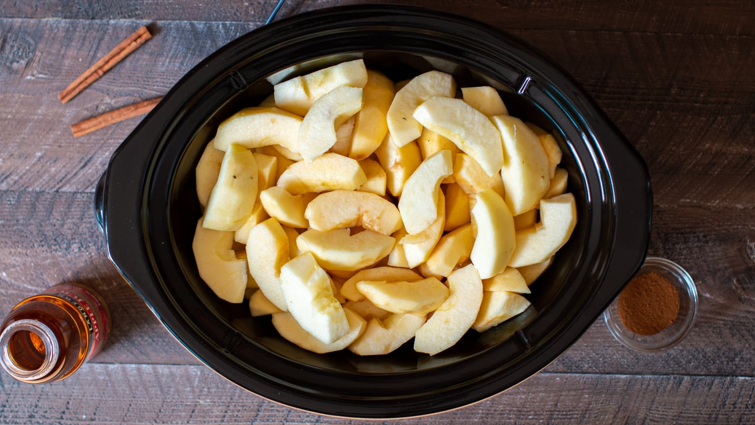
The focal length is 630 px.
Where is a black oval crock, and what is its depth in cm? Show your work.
Location: (398, 376)
Endpoints: (96, 209), (647, 213)
Apparent size = √((647 - 96)² + (213 - 209)²) = 551 px
Actual size ≈ 36.6 cm
Depth = focal length · actual size / apparent size = 630 · 36.6 / 551 = 41.8 cm
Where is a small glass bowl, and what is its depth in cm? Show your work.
Location: (672, 329)
Endpoints: (629, 347), (688, 273)
Apparent size = √((688 - 629)² + (347 - 273)²) = 95 px
Actual size ≈ 7.9 cm
Depth = focal length · actual size / apparent size = 630 · 7.9 / 95 = 52.4 cm
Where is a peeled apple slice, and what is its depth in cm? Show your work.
Location: (312, 299)
Endpoints: (291, 259), (335, 340)
Apparent size = √((335 - 291)² + (340 - 259)²) = 92 px
Actual size ≈ 6.2 cm
Depth = focal length · actual size / apparent size = 630 · 6.2 / 92 = 42.5 cm
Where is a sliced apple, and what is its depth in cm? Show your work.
Location: (352, 211)
Endpoints: (306, 209), (400, 215)
Apparent size = √((400 - 306)² + (215 - 209)²) = 94 px
Actual size ≈ 6.5 cm
Depth = focal length · actual size / apparent size = 630 · 6.5 / 94 = 43.6 cm
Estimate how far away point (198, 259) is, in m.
0.443
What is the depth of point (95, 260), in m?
0.535
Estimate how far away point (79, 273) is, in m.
0.537
